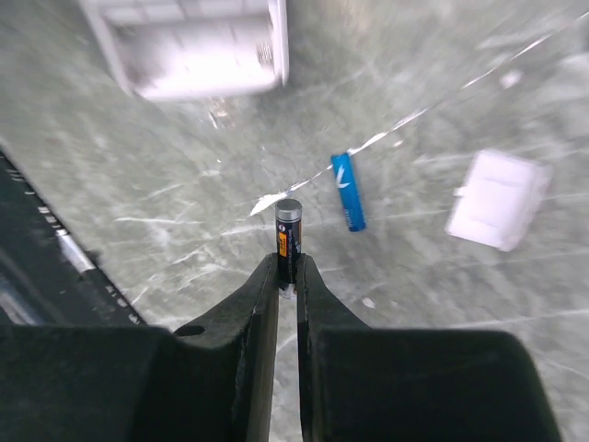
width across the battery cover at (502, 192):
4.4 centimeters
est. distance the blue battery at (342, 163) to the battery cover at (502, 192):
8.9 centimeters
the dark battery at (289, 209) long side:
3.0 centimeters
nearest pick (the dark battery at (289, 209), the battery cover at (502, 192)):
the dark battery
